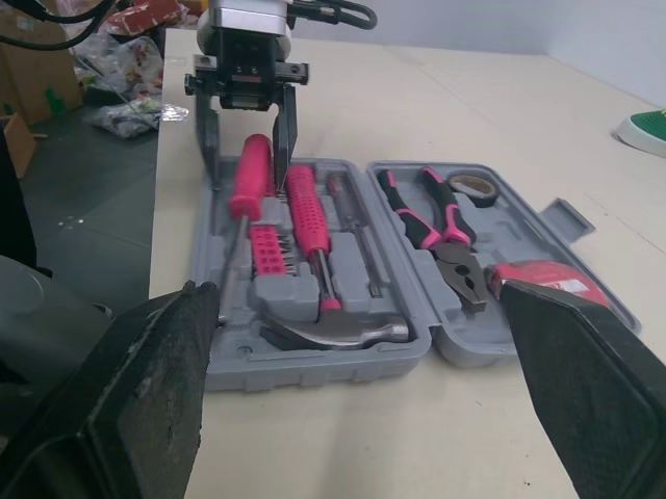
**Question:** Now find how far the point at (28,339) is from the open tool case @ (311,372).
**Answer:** ~31.6 centimeters

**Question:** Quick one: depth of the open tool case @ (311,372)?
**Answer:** ~19.0 centimeters

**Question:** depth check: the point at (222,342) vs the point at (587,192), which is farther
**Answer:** The point at (587,192)

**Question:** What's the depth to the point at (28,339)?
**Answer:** ~36.5 centimeters

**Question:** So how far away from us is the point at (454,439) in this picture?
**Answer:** ~18.6 centimeters

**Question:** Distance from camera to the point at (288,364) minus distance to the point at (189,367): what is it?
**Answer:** ~11.0 centimeters

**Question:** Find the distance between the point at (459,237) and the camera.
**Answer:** ~27.2 centimeters

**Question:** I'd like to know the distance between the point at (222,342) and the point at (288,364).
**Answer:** ~3.8 centimeters

